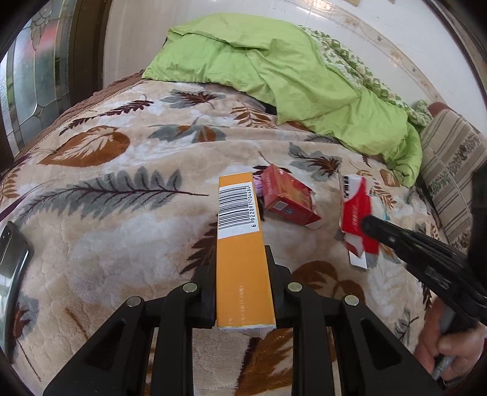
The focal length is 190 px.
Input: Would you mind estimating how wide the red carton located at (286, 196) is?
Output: Just about 0.080 m.
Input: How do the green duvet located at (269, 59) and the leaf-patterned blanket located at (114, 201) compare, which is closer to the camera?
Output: It's the leaf-patterned blanket.
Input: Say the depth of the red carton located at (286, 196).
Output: The depth is 0.194 m.
